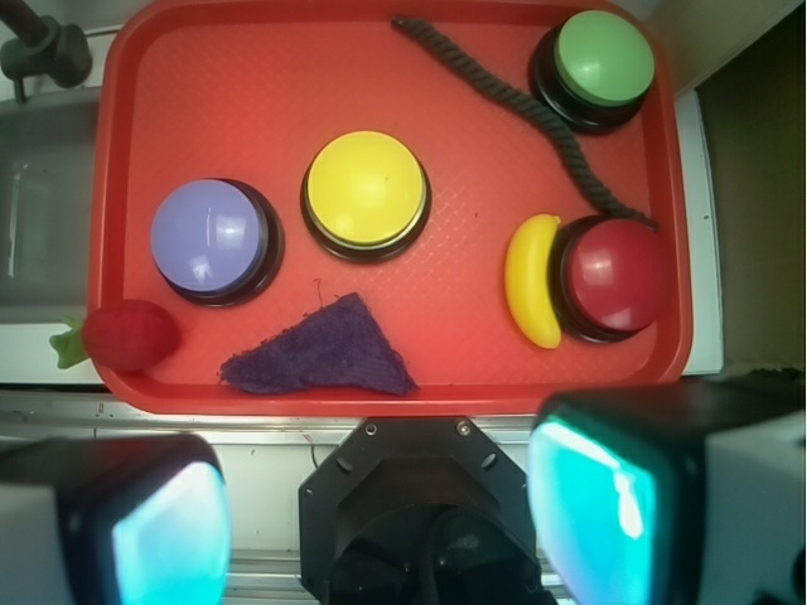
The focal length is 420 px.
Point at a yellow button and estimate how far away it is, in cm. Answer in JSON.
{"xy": [366, 188], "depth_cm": 25.1}
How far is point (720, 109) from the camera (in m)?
0.287
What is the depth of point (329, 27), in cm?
29.6
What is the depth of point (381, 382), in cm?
27.0
